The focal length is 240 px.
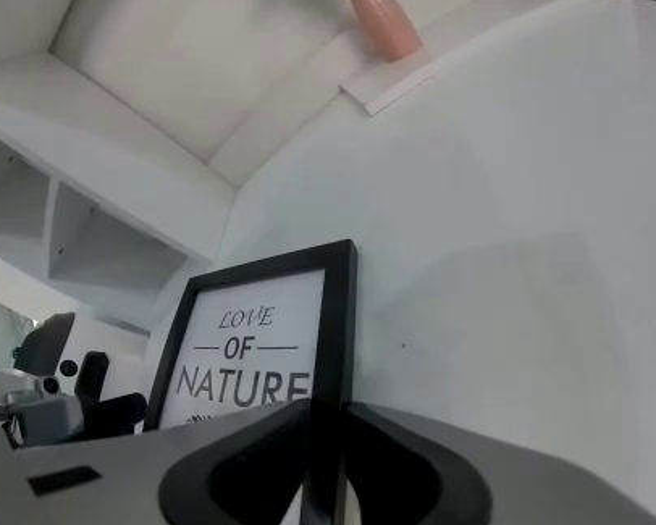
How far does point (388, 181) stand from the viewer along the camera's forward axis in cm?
17.5

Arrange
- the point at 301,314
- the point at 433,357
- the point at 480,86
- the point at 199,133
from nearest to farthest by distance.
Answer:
1. the point at 433,357
2. the point at 301,314
3. the point at 480,86
4. the point at 199,133

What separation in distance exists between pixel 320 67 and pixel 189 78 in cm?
23.3

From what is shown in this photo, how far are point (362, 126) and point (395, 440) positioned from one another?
0.283 metres

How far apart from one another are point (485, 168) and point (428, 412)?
5.22 inches

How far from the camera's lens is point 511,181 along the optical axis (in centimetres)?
10.9

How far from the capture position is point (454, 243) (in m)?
0.115

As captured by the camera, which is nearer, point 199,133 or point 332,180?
point 332,180

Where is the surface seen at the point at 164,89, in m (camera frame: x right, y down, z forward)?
(-0.301, -0.326, 0.360)

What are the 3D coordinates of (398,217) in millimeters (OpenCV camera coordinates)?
(44, -29, 151)

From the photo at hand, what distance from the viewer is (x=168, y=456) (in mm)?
48

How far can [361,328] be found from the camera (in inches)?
4.92

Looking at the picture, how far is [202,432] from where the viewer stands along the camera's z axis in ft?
0.213

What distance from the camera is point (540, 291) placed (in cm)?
7.8

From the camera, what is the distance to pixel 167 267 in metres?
0.573

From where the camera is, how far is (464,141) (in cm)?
14.5

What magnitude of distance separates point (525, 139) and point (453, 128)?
0.057m

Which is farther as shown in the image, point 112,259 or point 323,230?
point 112,259

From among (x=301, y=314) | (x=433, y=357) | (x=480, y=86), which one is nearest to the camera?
(x=433, y=357)

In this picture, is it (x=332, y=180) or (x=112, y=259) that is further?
(x=112, y=259)

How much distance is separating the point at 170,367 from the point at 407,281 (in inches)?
6.79

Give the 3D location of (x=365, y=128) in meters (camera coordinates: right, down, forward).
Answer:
(0.040, -0.145, 0.248)

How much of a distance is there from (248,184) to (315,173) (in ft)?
0.788
